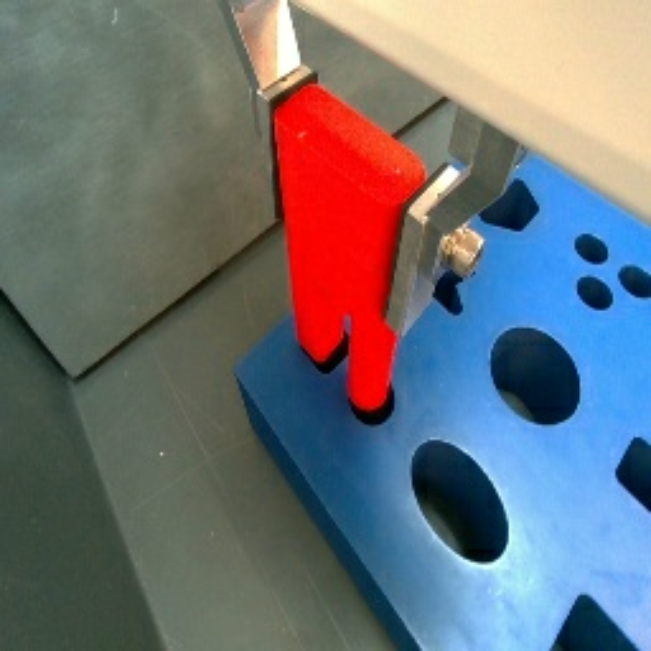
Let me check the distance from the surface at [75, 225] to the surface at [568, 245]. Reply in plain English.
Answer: Measured in 3D, the distance from the surface at [75, 225] to the surface at [568, 245] is 30.5 cm.
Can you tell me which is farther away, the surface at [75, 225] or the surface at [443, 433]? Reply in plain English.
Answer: Between the surface at [75, 225] and the surface at [443, 433], the greater distance from the camera belongs to the surface at [75, 225].
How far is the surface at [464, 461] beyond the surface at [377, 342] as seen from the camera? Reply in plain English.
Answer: The surface at [464, 461] sits deeper in the scene than the surface at [377, 342], by 3.6 cm.
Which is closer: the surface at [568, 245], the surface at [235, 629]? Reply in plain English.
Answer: Comparing the surface at [568, 245] with the surface at [235, 629], the nearer to the camera is the surface at [235, 629].
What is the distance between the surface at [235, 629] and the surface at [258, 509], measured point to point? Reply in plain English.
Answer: The distance of the surface at [235, 629] from the surface at [258, 509] is about 4.5 cm.
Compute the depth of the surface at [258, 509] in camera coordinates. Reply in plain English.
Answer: The estimated depth of the surface at [258, 509] from the camera is 22.1 cm.
